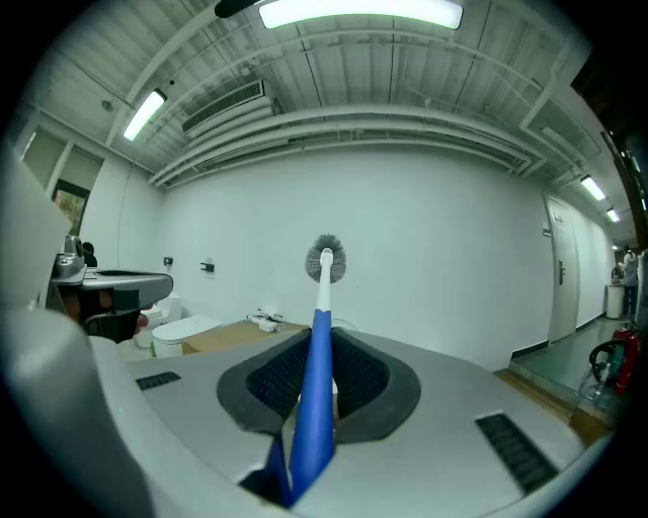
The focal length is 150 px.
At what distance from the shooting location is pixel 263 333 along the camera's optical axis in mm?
1015

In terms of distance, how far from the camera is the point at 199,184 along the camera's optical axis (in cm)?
196.4

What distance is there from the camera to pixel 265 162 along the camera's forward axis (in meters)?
1.659

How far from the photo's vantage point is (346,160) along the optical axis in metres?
1.421

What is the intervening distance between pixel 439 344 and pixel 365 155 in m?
1.898

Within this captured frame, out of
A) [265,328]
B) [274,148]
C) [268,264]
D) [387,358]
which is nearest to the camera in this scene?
[387,358]

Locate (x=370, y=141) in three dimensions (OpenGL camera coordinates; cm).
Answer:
(45.5, 113.5, -127.2)

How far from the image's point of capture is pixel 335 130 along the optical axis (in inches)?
47.73

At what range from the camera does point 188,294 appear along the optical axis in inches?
65.19

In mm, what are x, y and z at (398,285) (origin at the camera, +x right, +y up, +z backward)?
(599, -242, -1149)

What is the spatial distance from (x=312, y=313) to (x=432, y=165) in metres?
1.848

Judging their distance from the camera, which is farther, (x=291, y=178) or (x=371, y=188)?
(x=291, y=178)

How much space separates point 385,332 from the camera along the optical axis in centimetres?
112.0

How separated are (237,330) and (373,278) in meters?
1.126

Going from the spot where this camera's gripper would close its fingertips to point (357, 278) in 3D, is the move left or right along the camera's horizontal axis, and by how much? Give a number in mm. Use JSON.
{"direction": "right", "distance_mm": 287}

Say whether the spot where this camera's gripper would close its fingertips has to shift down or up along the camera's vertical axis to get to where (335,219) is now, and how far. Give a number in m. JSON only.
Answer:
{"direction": "up", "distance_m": 0.384}

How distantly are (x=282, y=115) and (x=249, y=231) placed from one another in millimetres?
1213

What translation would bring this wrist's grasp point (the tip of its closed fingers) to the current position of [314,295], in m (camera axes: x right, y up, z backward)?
(-0.076, -0.293, -1.185)

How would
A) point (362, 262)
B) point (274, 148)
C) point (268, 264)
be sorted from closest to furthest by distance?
point (362, 262), point (268, 264), point (274, 148)

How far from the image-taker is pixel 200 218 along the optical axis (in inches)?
71.12

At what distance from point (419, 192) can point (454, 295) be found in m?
0.950

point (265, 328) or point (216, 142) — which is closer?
point (265, 328)

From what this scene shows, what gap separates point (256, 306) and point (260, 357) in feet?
5.042

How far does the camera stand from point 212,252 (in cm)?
164.0

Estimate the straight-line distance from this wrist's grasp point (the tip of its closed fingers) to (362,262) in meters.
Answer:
1.183

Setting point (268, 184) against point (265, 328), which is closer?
point (265, 328)

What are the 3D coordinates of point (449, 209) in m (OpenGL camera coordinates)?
(1.127, 0.414, -1.124)
